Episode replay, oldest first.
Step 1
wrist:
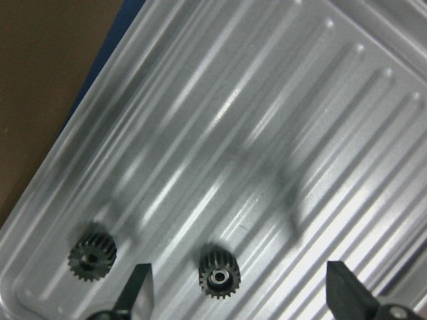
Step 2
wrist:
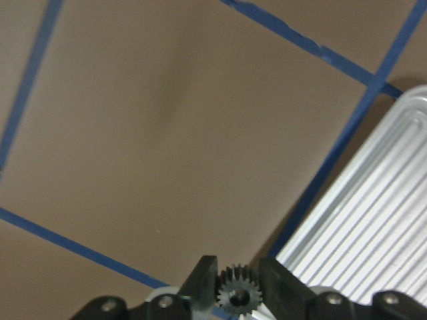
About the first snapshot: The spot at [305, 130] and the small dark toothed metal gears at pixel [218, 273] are 9 centimeters apart.
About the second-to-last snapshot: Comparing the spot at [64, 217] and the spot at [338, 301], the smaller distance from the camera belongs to the spot at [338, 301].
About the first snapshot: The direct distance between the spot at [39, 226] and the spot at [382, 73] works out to 19 centimeters.
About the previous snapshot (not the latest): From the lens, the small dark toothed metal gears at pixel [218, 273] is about 16 centimeters away.
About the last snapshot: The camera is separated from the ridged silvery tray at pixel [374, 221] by 27 centimeters.
